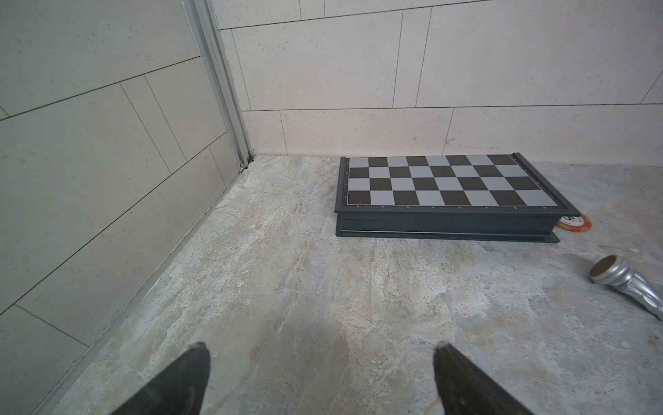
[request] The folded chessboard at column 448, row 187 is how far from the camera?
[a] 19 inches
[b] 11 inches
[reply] b
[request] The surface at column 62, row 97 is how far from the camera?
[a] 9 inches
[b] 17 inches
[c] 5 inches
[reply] a
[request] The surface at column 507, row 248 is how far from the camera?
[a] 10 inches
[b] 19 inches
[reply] a
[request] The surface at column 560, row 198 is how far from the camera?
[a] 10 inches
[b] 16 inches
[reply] a
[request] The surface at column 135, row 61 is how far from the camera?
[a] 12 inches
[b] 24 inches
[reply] a
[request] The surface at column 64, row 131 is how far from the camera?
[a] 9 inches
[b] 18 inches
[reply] a
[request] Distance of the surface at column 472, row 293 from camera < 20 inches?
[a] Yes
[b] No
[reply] a
